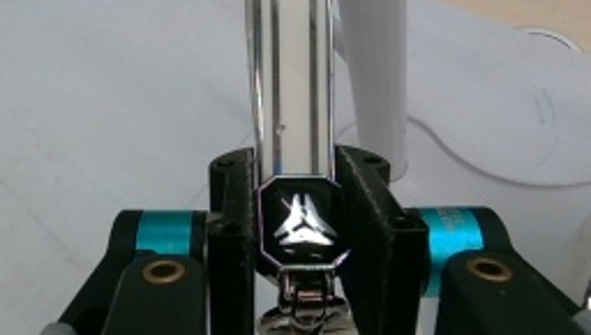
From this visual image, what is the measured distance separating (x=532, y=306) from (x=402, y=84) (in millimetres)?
121

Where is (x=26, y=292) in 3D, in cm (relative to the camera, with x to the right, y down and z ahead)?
(-14.2, 6.6, 25.0)

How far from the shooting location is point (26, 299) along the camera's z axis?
24.8cm

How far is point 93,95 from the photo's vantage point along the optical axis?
310 mm

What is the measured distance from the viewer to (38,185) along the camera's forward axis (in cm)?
28.3

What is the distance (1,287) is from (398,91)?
8.95 inches

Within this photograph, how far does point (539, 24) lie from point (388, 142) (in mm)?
150

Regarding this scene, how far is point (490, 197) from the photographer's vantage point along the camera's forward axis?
223 mm

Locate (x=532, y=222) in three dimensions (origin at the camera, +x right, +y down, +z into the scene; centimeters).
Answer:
(9.6, 2.3, 21.5)

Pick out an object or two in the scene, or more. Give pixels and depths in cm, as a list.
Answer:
- silver emblem (301, 220): 9.6 cm
- shiny metal hinge (308, 317): 9.7 cm

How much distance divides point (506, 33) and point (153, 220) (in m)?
0.25

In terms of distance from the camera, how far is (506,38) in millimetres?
276

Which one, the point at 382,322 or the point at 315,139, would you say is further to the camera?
the point at 315,139

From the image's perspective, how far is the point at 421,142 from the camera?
24.2cm

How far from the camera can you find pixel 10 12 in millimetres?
369

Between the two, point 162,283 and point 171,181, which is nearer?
point 162,283

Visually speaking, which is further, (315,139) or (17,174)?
(17,174)

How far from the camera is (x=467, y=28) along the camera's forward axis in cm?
28.4
